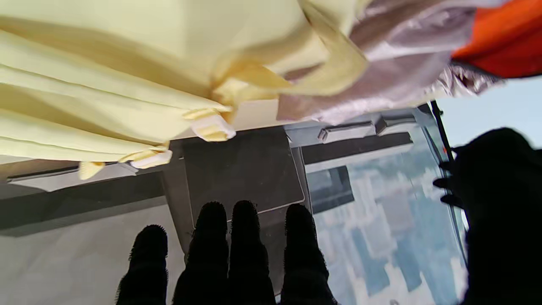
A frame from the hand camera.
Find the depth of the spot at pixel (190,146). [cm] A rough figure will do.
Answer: Its depth is about 59 centimetres.
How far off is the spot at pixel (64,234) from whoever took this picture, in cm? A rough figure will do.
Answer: The depth is 49 centimetres.
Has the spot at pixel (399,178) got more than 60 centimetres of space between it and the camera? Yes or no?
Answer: Yes
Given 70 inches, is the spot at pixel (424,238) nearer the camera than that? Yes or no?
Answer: Yes
